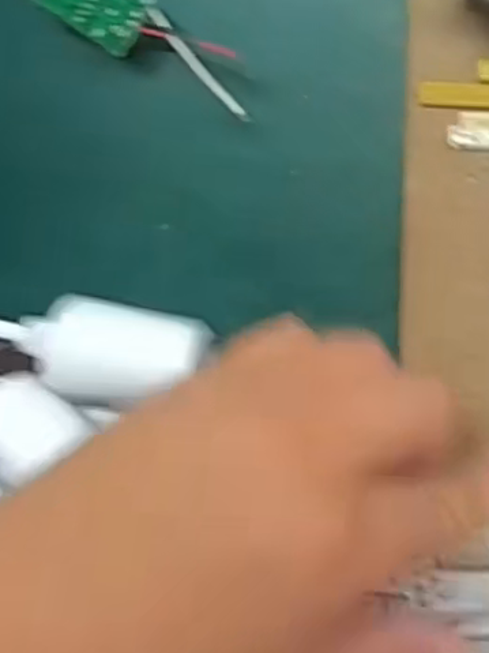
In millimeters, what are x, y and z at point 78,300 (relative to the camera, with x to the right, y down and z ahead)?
(-48, -9, 256)

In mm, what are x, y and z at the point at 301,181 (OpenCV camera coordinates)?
(18, -45, 253)

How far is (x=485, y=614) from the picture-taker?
0.830ft

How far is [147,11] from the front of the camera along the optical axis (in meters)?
0.248

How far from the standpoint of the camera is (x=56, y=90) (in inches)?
11.05

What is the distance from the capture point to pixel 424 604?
259 millimetres

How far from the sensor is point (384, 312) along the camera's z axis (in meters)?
0.248

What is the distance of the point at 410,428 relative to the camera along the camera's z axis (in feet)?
0.686

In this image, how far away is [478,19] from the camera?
22.8 centimetres

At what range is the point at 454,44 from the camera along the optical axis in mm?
231

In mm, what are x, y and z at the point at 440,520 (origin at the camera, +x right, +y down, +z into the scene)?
(51, 49, 221)

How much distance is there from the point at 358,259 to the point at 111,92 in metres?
0.099

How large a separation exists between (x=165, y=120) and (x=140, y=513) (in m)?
0.122

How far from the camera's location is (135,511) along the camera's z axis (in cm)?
20.7

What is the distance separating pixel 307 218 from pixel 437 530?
0.096 m
